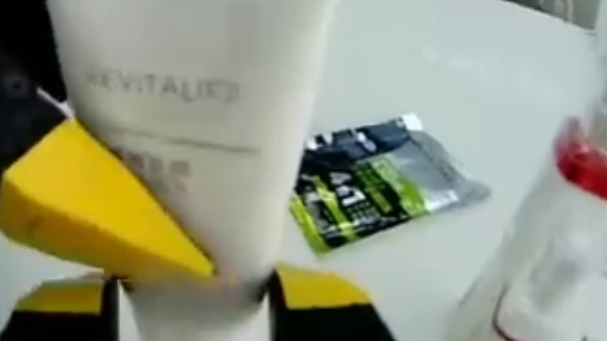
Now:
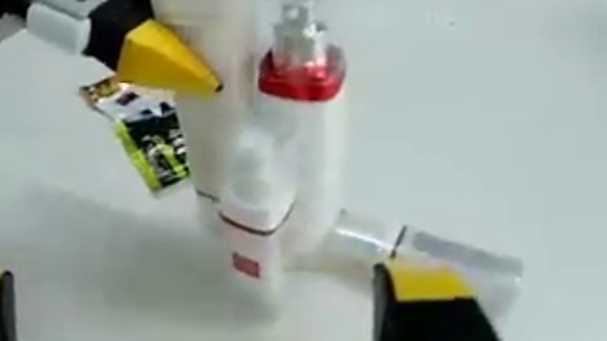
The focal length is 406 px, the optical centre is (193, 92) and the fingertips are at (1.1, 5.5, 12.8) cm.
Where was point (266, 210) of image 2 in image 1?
[554, 329]
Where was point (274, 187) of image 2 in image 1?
[572, 301]
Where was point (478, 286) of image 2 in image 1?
out of view
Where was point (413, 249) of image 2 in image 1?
out of view
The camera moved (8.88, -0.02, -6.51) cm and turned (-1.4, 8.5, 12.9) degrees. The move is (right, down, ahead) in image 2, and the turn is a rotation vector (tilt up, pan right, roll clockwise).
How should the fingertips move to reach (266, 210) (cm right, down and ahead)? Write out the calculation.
Same point in image 1: (554, 329)
Lens distortion: too large to triangulate
Estimated depth ≈ 15.5 cm
Right of the camera ≈ 2.9 cm
Down from the camera ≈ 4.7 cm
From the fingertips = (right, down, depth) − fingertips = (2.9, 4.7, 15.5) − (1.1, 5.5, 12.8) = (1.8, -0.8, 2.7) cm
Between the fingers? no
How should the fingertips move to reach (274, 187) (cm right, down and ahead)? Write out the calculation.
Same point in image 1: (572, 301)
Lens distortion: too large to triangulate
Estimated depth ≈ 15.6 cm
Right of the camera ≈ 3.2 cm
Down from the camera ≈ 3.8 cm
From the fingertips = (right, down, depth) − fingertips = (3.2, 3.8, 15.6) − (1.1, 5.5, 12.8) = (2.1, -1.7, 2.8) cm
Between the fingers? no
